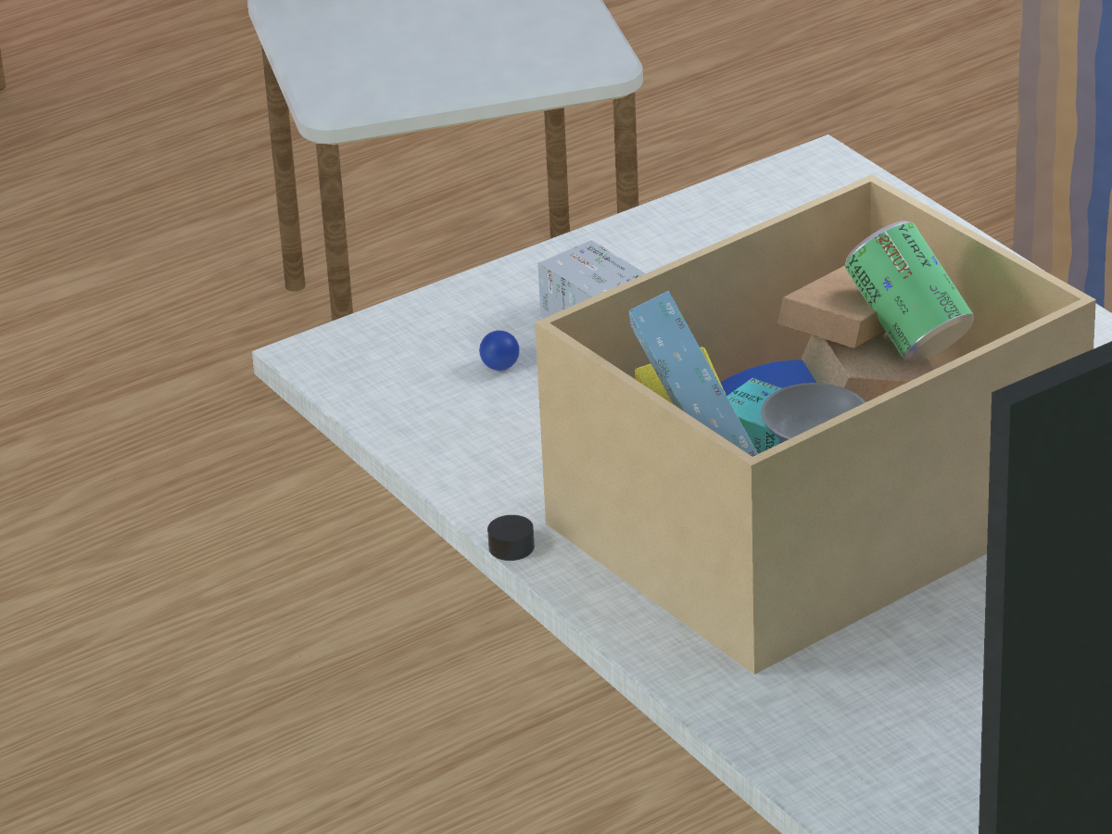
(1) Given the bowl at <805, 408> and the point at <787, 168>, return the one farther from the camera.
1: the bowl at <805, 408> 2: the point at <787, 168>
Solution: 2
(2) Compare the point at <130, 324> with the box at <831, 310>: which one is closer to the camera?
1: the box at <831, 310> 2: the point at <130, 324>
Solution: 1
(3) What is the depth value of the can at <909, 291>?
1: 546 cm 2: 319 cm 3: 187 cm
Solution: 2
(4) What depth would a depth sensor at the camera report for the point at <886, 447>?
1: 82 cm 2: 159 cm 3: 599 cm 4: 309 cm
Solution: 4
